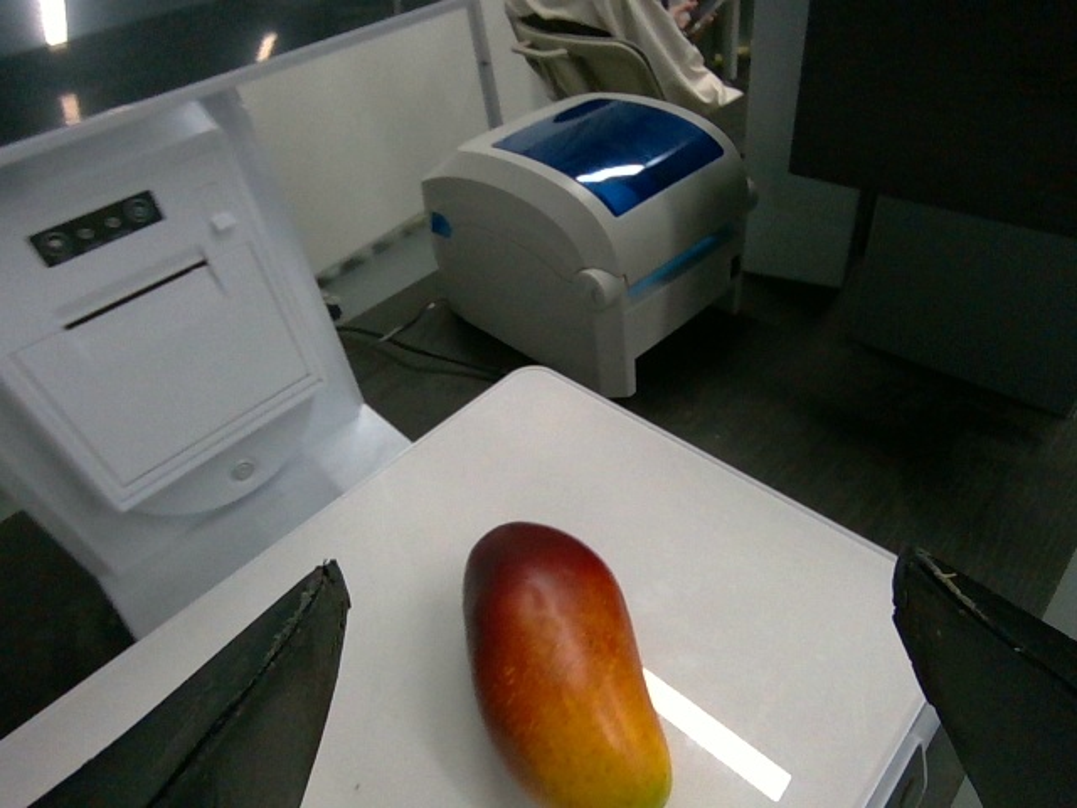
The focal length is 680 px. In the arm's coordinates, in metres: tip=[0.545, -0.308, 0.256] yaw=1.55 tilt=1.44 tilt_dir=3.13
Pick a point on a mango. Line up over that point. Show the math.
Mango: at (574, 728)
Spot straight below the gripper: below the image
Gap right in the image ≈ -0.019 m
Gap up in the image ≈ 0.044 m
Image right, in the arm's axes = (cos(yaw), sin(yaw)) = (cos(1.55), sin(1.55)) = (0.021, 1.000)
Image up, in the arm's axes = (-sin(yaw), cos(yaw)) = (-1.000, 0.021)
Move = gap right · image right + gap up · image up = -0.019 · (0.021, 1.000) + 0.044 · (-1.000, 0.021) = (-0.044, -0.018) m
New position = tip + move = (0.545, -0.308) + (-0.044, -0.018) = (0.501, -0.326) m
Length of the move = √((-0.044)² + (-0.018)²) = 0.048 m
Lined up already (within 0.02 m)? 0.048 ≥ 0.02, so no
